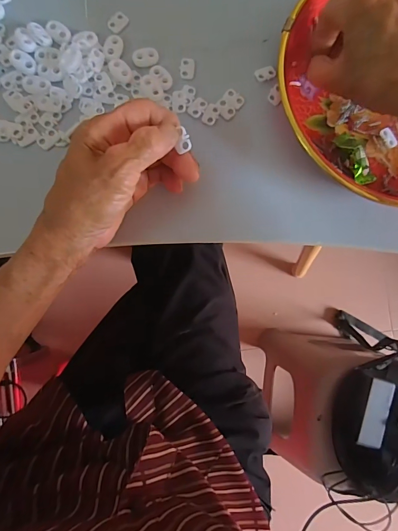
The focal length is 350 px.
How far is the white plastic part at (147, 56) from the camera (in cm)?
30.1
